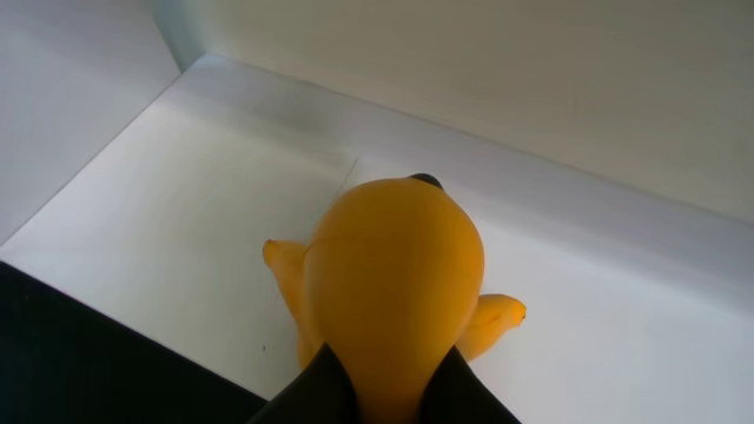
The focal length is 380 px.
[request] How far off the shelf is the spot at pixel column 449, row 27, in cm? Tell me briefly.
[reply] Measured up from the shelf, the spot at pixel column 449, row 27 is at 7.1 cm.
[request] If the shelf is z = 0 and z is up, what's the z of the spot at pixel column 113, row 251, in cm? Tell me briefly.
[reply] The spot at pixel column 113, row 251 is 0.0 cm above the shelf.
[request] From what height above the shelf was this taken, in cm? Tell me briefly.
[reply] The lens's height over the shelf is 19.2 cm.
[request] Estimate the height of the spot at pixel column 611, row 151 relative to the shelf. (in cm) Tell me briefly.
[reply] The spot at pixel column 611, row 151 is 2.0 cm above the shelf.
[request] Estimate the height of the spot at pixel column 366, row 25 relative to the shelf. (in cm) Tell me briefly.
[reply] Measured up from the shelf, the spot at pixel column 366, row 25 is at 6.1 cm.
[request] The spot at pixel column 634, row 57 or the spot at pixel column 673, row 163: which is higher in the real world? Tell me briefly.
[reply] The one that's higher is the spot at pixel column 634, row 57.
